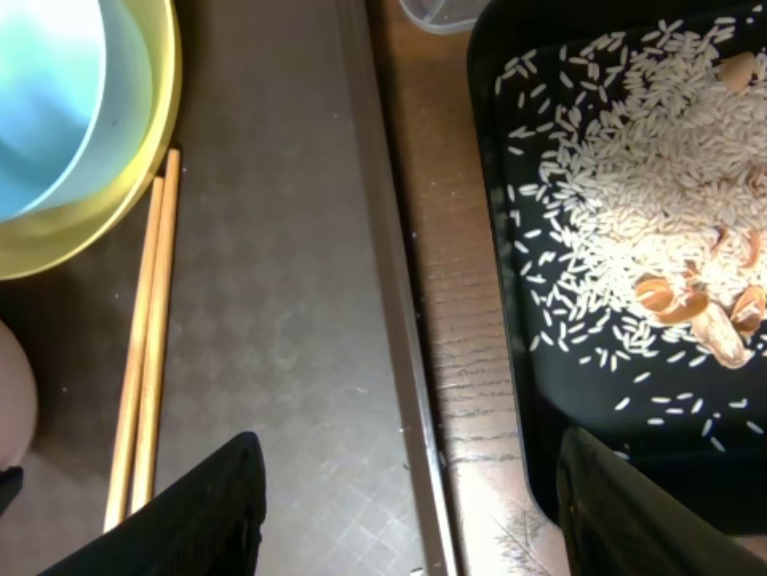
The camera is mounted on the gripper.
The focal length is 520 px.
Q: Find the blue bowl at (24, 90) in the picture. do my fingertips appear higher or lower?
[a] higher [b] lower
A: b
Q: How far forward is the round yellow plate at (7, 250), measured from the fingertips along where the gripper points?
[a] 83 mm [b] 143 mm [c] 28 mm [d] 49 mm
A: b
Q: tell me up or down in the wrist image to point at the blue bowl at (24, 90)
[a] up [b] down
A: a
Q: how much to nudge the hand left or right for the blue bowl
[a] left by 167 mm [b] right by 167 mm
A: a
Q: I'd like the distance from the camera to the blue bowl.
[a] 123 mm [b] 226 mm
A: b
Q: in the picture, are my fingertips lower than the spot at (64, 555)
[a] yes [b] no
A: b
